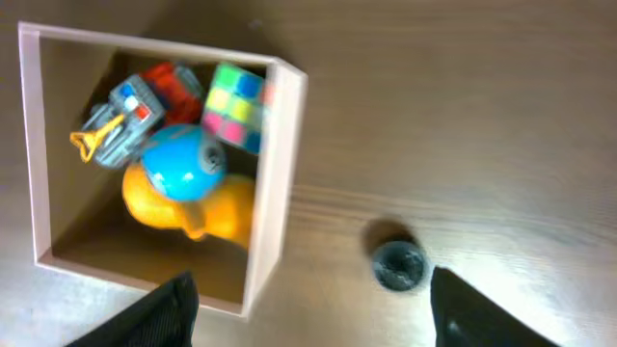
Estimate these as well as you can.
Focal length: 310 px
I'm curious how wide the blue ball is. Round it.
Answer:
2 inches.
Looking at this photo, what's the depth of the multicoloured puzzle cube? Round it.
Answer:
10 inches.
